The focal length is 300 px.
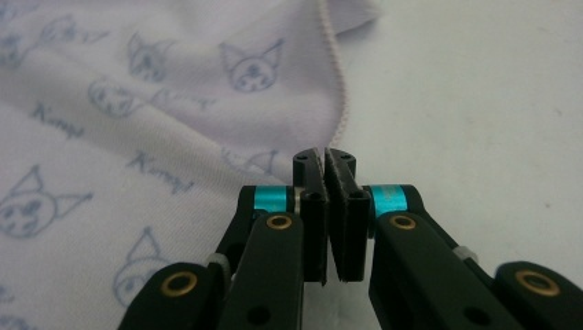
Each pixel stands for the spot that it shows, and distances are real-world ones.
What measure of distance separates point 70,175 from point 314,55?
107mm

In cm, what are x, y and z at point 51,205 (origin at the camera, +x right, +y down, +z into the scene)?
(-8.2, 1.4, 10.1)

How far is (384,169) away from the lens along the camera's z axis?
0.396 feet

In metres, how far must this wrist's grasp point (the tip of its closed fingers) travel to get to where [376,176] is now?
0.026

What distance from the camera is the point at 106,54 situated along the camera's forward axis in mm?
151

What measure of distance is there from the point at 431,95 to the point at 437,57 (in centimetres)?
3.0

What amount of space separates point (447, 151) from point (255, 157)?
82mm

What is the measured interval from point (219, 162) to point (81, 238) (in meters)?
0.049

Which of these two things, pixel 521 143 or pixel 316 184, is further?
pixel 521 143

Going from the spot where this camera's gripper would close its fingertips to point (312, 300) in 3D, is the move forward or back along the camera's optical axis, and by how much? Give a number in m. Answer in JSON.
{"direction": "back", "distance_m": 0.019}

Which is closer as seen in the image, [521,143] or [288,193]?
[288,193]

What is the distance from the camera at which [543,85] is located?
149 millimetres

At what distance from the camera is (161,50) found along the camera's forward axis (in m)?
0.142

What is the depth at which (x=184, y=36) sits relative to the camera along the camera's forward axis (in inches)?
5.78

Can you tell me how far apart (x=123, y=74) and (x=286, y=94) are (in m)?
0.080

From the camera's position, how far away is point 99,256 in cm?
9.1

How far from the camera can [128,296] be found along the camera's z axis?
85 millimetres

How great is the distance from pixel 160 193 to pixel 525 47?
0.658 ft

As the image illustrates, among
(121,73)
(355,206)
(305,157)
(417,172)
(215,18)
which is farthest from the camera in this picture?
(215,18)

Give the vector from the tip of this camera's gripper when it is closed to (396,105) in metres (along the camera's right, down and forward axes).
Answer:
(0.040, -0.036, 0.026)

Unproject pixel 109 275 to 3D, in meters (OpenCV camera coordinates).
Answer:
(-0.054, 0.033, 0.088)

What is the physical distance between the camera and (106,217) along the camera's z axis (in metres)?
0.097

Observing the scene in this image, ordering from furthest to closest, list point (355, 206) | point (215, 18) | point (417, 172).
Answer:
1. point (215, 18)
2. point (417, 172)
3. point (355, 206)

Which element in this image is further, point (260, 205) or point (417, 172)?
point (417, 172)

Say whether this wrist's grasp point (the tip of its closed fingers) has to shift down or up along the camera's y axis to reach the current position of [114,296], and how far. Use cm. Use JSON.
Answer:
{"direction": "down", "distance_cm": 2.9}

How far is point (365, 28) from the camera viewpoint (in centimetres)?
16.7

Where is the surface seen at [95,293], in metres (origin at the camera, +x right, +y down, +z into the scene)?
(-0.056, 0.037, 0.085)
